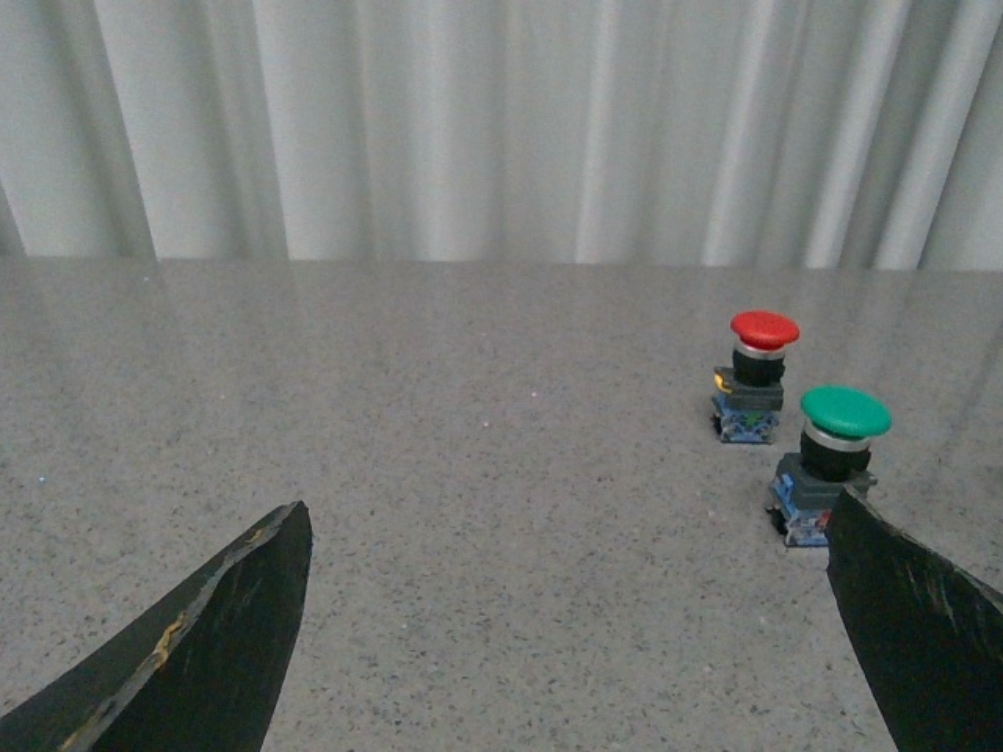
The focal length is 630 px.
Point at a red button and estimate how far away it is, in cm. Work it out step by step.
Location: (764, 329)
Edge pixels: (732, 330), (798, 330)
Span in pixels = 798 − 732 = 66 px
True span ≈ 3.6 cm
Depth = focal length × true span ÷ span in pixels = 630 × 3.6 ÷ 66 = 34.4 cm
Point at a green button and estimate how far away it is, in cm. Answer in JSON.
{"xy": [843, 411], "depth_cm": 28.4}
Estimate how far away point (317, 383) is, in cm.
45.1
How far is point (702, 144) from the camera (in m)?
0.641
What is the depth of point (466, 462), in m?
0.367
